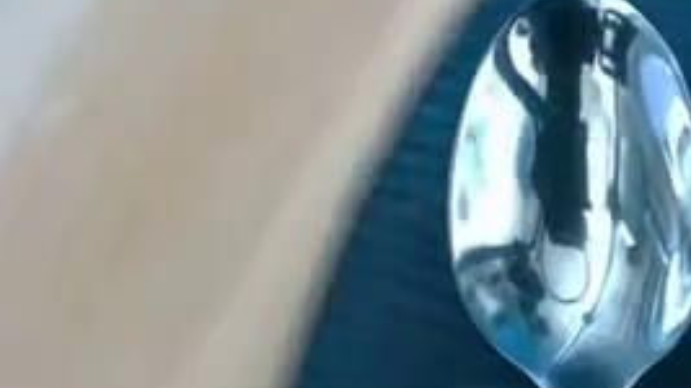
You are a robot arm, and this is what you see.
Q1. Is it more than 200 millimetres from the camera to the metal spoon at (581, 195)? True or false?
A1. False

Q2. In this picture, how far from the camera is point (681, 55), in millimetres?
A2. Roughly 117 millimetres.

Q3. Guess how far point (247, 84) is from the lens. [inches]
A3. The camera is 5.6 inches from point (247, 84).

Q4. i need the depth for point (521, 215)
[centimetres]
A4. The camera is 10.0 centimetres from point (521, 215).

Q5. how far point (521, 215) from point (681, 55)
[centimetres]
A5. Around 3.9 centimetres, point to point.

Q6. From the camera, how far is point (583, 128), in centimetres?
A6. 9.9 centimetres from the camera.

